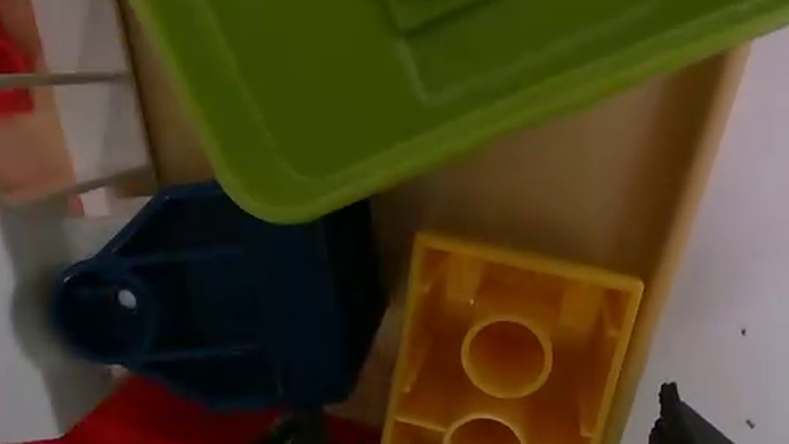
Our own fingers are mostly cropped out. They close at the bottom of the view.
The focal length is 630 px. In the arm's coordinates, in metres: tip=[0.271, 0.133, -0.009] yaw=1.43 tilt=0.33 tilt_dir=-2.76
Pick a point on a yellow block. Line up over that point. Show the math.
Yellow block: at (508, 427)
Spot straight below the gripper: (486, 438)
Offset right in the image ≈ 0.005 m
Offset up in the image ≈ 0.004 m
Image right, in the arm's axes = (cos(yaw), sin(yaw)) = (cos(1.43), sin(1.43)) = (0.140, 0.990)
Image up, in the arm's axes = (-sin(yaw), cos(yaw)) = (-0.990, 0.140)
Move = offset right · image right + offset up · image up = 0.005 · (0.140, 0.990) + 0.004 · (-0.990, 0.140) = (-0.003, 0.006) m
New position = tip + move = (0.271, 0.133) + (-0.003, 0.006) = (0.268, 0.139) m
Length of the move = √((-0.003)² + 0.006²) = 0.007 m
Lined up before moving (within 0.02 m)? 0.007 < 0.02, so yes
